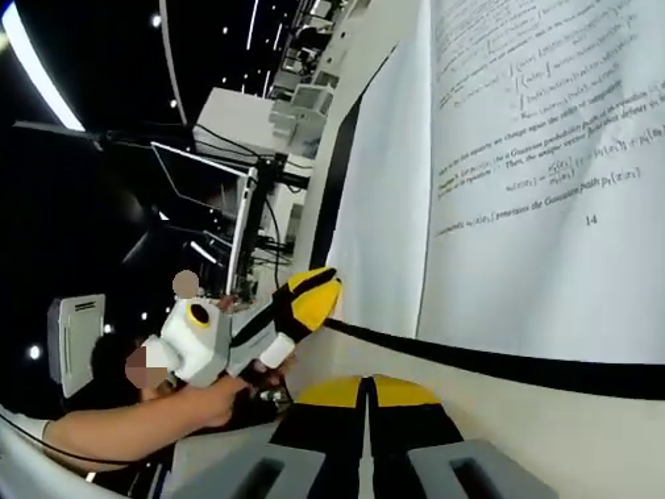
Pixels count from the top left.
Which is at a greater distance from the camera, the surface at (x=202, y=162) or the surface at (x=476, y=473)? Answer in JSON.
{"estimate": "surface at (x=202, y=162)"}
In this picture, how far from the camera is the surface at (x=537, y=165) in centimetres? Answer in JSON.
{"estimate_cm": 6.4}
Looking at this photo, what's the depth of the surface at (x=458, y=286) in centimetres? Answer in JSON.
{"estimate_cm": 9.1}
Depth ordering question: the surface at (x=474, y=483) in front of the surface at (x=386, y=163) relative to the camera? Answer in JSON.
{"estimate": true}
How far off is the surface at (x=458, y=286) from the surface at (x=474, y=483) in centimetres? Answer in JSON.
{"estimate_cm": 6.7}
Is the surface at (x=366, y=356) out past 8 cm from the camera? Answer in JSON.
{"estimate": true}
